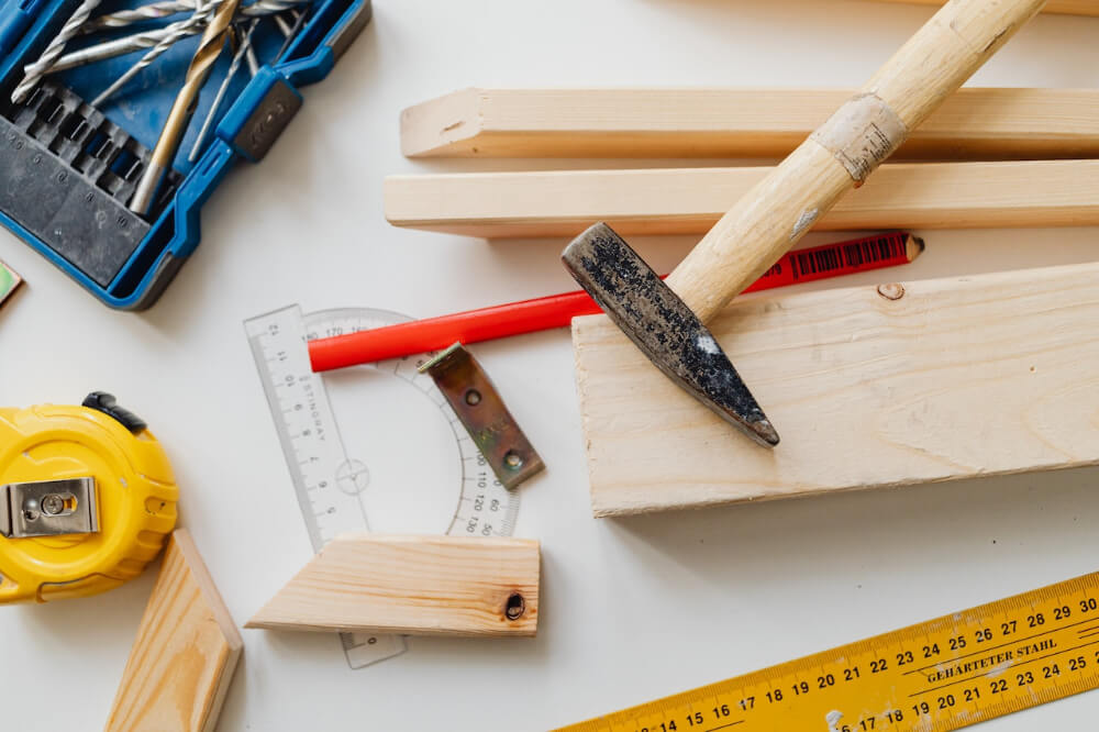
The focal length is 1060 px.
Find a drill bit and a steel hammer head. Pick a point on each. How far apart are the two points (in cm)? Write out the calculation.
Drill bit: pixel (223, 90), depth ≈ 39.5 cm
Steel hammer head: pixel (664, 326), depth ≈ 33.2 cm
Difference across the image ≈ 18.2 cm
Depth difference = 39.5 - 33.2 = 6.3 cm
Distance = √(difference across the image² + depth difference²) = √(18.2² + 6.3²) = 19.3 cm
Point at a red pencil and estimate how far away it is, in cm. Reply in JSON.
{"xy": [586, 307], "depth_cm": 39.1}
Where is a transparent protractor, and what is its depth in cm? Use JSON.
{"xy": [408, 444], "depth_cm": 40.4}
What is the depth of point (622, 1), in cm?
41.1
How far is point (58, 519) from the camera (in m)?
0.374
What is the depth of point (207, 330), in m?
0.408
